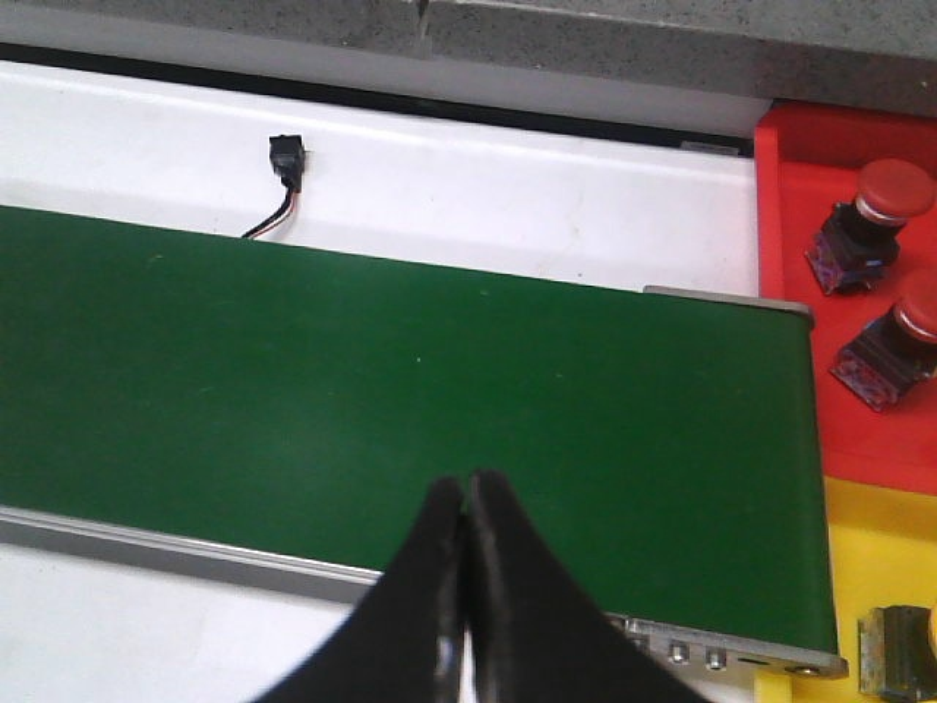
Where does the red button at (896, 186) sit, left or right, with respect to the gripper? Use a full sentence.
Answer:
From the hand's current position, the red button at (896, 186) is to the right.
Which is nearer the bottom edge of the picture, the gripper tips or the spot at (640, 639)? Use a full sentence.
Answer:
The spot at (640, 639) is closer to the bottom edge than the gripper tips.
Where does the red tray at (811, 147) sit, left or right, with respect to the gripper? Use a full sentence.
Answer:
From the hand's current position, the red tray at (811, 147) is to the right.
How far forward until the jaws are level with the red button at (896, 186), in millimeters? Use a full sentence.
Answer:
Looking down the gripper's axis, the fingertips are behind the red button at (896, 186) by 267 millimeters.
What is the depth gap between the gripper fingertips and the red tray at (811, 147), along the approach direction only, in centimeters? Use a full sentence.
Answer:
The forward distance from the fingertips along the approach axis to the red tray at (811, 147) is 37.5 centimeters.
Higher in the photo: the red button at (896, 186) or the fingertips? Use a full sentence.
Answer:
The red button at (896, 186) is higher in the photo.
